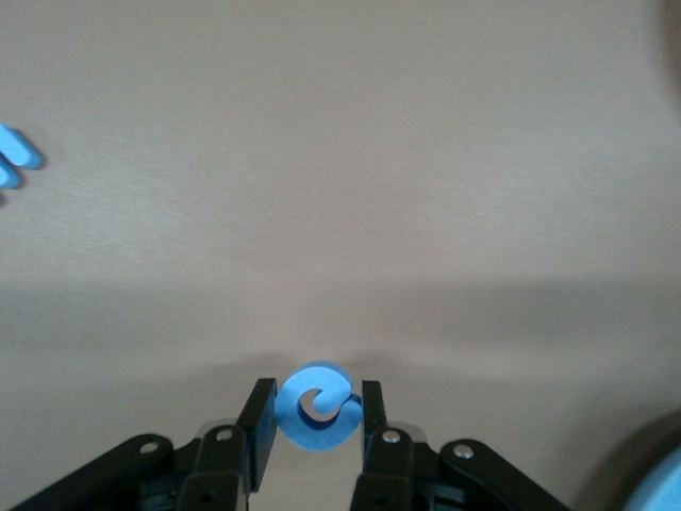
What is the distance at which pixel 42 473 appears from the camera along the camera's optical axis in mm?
204

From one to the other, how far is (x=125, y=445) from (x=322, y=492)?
131 mm

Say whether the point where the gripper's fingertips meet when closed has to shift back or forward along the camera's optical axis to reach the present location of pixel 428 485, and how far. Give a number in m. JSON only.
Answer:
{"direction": "back", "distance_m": 0.058}

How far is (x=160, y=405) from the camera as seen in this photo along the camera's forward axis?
206 mm

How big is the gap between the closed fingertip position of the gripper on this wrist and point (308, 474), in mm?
66

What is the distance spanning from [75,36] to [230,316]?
15.7 cm

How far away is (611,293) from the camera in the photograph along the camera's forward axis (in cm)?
21.4

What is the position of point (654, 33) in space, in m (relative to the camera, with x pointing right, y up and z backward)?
(0.161, 0.117, -0.212)

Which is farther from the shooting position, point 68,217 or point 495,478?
point 68,217

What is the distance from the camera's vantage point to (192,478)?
92mm

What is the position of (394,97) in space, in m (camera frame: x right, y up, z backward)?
(0.025, 0.082, -0.207)

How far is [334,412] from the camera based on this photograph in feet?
0.643

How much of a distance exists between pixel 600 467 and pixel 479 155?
6.92 inches

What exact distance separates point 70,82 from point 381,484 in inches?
8.92

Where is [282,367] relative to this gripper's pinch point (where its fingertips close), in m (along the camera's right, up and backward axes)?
(-0.021, 0.008, -0.044)

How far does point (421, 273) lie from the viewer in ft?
0.688

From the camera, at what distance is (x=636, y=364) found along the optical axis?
21.6 centimetres

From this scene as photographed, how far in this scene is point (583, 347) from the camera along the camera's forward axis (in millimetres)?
214

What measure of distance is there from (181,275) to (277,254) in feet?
0.159

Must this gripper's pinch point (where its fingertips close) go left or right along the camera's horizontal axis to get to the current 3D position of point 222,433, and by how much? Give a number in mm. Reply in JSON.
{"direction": "left", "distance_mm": 24}

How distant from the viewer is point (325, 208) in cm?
20.7

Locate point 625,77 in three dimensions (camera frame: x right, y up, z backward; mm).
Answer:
(146, 95, -212)

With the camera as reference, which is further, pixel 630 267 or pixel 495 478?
pixel 630 267

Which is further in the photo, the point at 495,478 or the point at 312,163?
the point at 312,163

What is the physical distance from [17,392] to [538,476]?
0.268 meters
